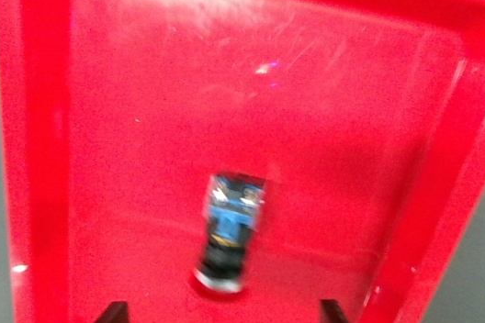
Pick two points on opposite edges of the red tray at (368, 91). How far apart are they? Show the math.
Physical size ≈ 27.2 cm
Edges: (7, 188), (482, 188)
Size in pixels = 482 - 7 = 475 px
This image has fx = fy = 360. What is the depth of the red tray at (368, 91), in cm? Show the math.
Distance from the camera = focal length · physical size / size in pixels = 360 · 27.2 / 475 = 20.6 cm
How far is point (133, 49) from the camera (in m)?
0.203
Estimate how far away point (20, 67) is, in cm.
19.1
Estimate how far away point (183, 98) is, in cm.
21.1
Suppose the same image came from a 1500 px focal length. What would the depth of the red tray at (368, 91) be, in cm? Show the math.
Distance from the camera = focal length · physical size / size in pixels = 1500 · 27.2 / 475 = 85.9 cm
